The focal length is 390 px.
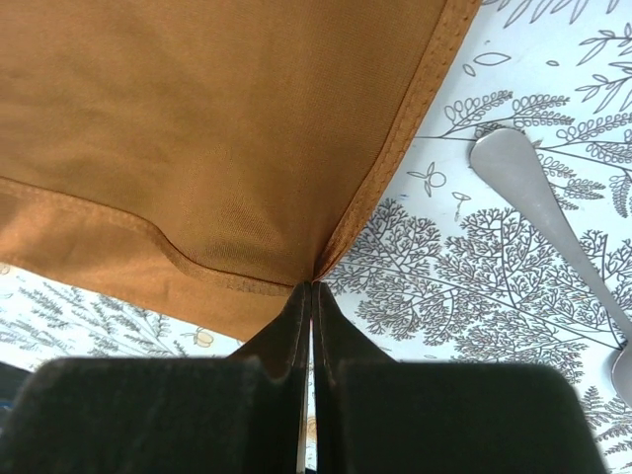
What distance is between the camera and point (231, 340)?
208 millimetres

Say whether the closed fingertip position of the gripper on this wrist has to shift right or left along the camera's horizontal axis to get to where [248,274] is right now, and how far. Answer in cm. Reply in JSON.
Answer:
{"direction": "left", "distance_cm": 2.9}

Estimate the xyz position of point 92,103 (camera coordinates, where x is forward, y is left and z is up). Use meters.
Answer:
(0.142, 0.083, 0.051)

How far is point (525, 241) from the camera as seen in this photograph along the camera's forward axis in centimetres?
14.1

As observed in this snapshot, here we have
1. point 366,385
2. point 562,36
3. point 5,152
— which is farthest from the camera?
point 5,152

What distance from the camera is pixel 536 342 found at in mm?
172

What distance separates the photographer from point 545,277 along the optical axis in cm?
15.0

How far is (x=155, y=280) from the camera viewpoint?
0.624 feet

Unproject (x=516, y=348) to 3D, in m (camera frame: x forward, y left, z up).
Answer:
(0.176, -0.092, -0.049)

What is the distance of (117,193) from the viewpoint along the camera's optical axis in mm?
166

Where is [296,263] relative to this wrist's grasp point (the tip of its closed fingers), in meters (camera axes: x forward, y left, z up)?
(0.017, 0.007, 0.010)

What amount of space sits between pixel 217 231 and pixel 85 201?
0.06 metres

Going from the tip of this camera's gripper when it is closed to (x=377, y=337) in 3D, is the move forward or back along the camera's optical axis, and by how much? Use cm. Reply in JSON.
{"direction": "forward", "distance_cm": 3.8}

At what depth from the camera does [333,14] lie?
10.7cm

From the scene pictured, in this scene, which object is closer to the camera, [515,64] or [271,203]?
[515,64]

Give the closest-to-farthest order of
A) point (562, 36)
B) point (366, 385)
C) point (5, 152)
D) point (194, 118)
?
point (366, 385)
point (562, 36)
point (194, 118)
point (5, 152)

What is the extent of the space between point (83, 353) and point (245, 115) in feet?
0.66

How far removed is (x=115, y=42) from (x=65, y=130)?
1.84 inches

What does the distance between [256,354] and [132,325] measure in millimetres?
163

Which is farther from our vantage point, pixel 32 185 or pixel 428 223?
pixel 32 185

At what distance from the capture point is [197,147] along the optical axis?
0.15 meters

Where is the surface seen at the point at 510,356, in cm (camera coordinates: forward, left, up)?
(18.1, -9.1, -5.4)

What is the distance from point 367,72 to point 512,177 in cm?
5.8

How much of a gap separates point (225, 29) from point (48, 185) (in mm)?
112

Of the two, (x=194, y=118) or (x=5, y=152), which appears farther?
(x=5, y=152)

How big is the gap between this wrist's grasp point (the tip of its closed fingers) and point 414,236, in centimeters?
4.4

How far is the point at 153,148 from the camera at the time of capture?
0.492 ft
